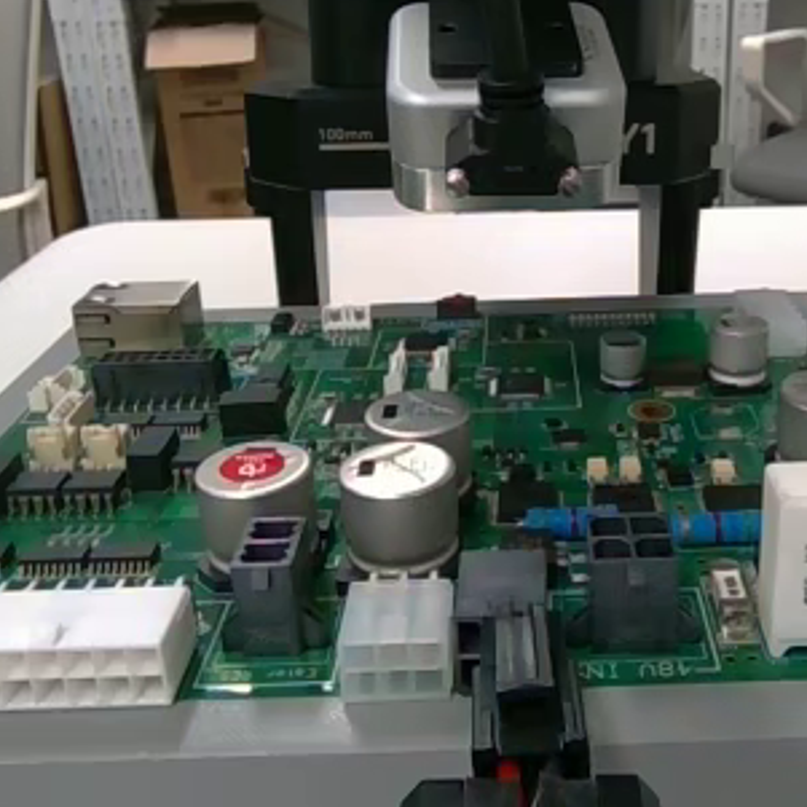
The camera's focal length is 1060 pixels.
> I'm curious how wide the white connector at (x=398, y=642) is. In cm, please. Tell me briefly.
The true width of the white connector at (x=398, y=642) is 1.6 cm.
